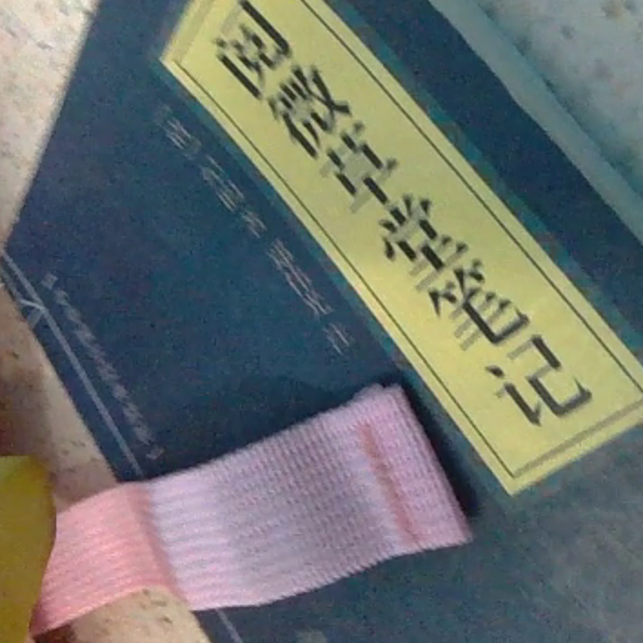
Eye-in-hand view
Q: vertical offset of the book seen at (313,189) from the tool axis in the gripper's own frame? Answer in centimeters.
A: up: 2.7 cm
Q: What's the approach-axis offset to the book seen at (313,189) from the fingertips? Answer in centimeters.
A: 3.8 cm
